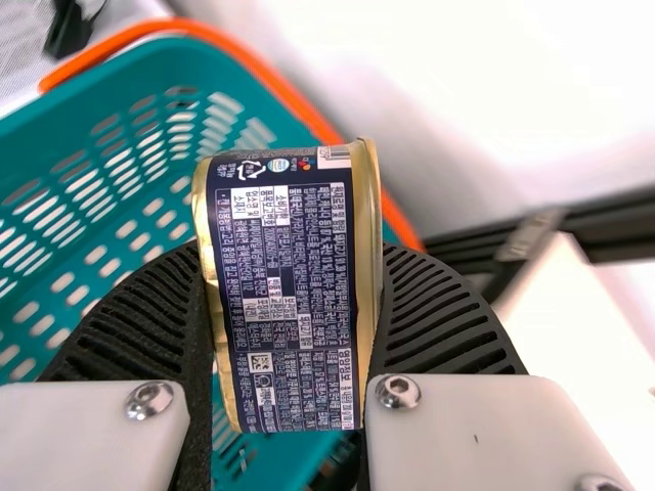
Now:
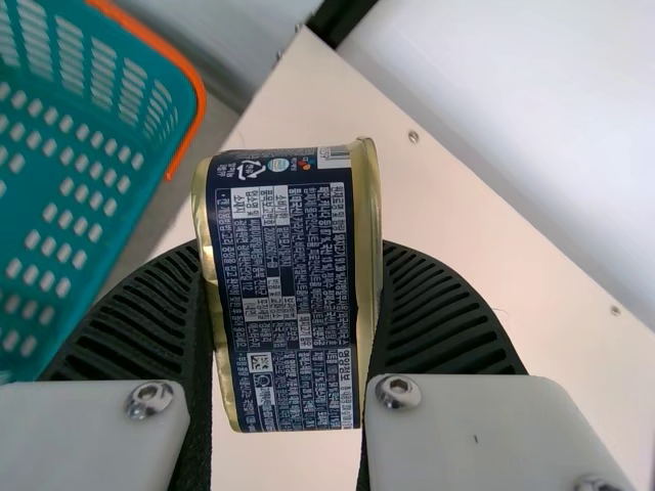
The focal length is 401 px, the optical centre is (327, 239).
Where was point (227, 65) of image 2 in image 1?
[408, 202]
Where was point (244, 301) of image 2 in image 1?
moved
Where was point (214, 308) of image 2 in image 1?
moved
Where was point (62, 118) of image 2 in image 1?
hidden
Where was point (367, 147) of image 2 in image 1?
moved
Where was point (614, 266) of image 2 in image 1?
out of view
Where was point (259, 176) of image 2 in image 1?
moved
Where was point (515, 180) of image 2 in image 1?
out of view
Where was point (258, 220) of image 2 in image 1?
moved
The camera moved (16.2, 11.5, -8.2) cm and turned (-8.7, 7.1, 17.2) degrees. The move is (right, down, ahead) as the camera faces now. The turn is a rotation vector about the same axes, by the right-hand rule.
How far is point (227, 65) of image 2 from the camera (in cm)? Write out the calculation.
Match in image 1: (408, 202)
Lens distortion: small
Corrected for the turn = (408, 202) rotated by (8.7, -7.1, -17.2) degrees = (336, 126)
Shift in x = 336 - 227 = 109 px
Pixels from centre = 336 - 327 = 9 px
Depth = (focal length * move right - pixels from centre * move ahead) / shift = (401 * 16.2 - 9 * (-8.2)) / 109 = (6496.2 - (-73.8)) / 109 = 6570 / 109 = 60.3 cm
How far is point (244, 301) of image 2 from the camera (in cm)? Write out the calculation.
Match in image 1: it moved, so can't triangulate
Estimated depth ~ 11.2 cm
